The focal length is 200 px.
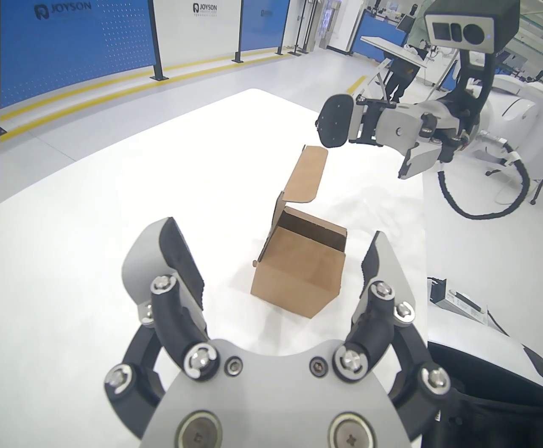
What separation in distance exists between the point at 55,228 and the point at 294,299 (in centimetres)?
31.0

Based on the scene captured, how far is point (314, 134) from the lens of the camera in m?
0.551

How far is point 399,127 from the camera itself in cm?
20.6

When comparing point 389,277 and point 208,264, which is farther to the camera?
point 208,264

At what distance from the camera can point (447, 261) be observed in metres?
1.265

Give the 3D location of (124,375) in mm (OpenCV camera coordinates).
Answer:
(-49, 49, 61)

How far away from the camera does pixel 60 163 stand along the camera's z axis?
3.573 feet

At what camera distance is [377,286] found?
8.3 centimetres

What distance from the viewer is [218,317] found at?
221 mm

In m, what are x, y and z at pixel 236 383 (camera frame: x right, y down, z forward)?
(-0.011, 0.042, 0.052)

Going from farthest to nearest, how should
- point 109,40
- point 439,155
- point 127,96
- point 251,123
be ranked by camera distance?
point 127,96, point 109,40, point 251,123, point 439,155

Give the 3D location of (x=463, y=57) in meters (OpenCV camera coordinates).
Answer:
(0.184, -0.164, 0.176)

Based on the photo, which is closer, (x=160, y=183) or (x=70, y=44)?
(x=160, y=183)

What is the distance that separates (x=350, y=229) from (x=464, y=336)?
1.770 feet

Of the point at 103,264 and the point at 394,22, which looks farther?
the point at 394,22

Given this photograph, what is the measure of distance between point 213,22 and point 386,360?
10.390ft

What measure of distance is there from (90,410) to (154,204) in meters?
0.238

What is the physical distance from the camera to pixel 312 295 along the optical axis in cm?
19.4

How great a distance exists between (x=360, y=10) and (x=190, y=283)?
6.139 m

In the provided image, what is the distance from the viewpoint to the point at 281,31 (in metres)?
3.204

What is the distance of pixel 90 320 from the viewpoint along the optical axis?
0.192 m

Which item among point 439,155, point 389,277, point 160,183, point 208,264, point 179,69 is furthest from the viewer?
point 179,69

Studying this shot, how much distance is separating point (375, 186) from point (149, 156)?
46.0 cm
